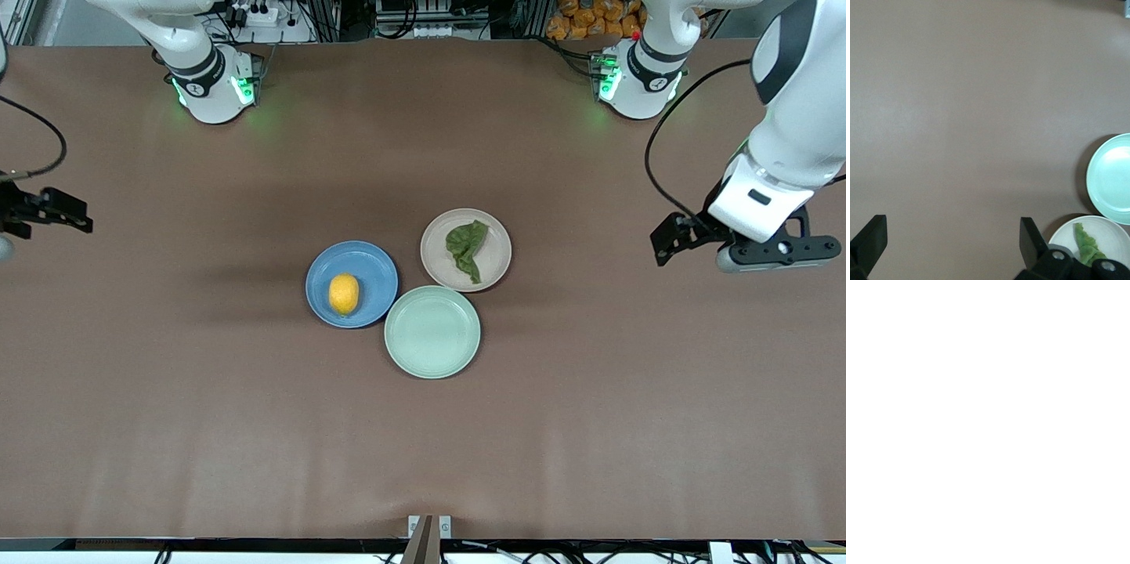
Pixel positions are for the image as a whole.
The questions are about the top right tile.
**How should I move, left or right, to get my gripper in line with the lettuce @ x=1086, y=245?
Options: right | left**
right

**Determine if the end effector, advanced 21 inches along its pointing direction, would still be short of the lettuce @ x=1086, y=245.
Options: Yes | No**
No

